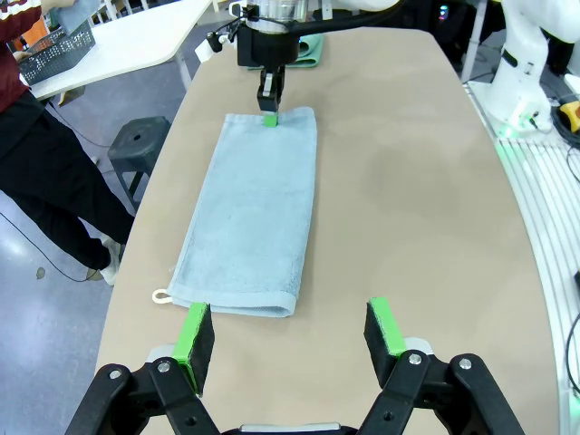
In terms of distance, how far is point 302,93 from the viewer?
607 mm

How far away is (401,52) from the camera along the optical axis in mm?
676

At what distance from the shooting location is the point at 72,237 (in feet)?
3.647

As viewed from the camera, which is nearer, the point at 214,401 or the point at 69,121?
the point at 214,401

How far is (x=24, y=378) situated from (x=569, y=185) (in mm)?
2324

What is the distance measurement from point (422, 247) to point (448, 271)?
0.046 m

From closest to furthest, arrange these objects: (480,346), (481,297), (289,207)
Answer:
(480,346), (481,297), (289,207)

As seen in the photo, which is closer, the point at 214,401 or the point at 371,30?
the point at 214,401

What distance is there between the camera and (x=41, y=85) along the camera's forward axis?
0.910 m

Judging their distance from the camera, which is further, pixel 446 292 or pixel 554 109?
pixel 554 109

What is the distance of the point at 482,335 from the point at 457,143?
12.72 inches

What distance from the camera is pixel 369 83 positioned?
0.608 m

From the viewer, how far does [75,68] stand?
91.2 centimetres

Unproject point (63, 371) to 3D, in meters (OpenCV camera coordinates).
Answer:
(-1.072, 0.701, 1.205)

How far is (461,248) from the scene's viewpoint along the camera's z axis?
15.64 inches

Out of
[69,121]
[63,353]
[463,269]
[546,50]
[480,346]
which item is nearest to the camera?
[480,346]

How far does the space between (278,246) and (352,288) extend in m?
0.109

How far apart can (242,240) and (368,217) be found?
0.570 ft

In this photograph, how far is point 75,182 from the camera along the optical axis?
35.34 inches

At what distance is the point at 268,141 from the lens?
53.7 centimetres

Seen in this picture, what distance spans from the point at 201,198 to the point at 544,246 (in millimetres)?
653

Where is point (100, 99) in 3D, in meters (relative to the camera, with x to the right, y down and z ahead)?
(-1.639, -1.094, 2.408)

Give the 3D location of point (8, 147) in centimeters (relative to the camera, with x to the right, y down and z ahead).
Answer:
(-75.4, -20.9, 63.9)
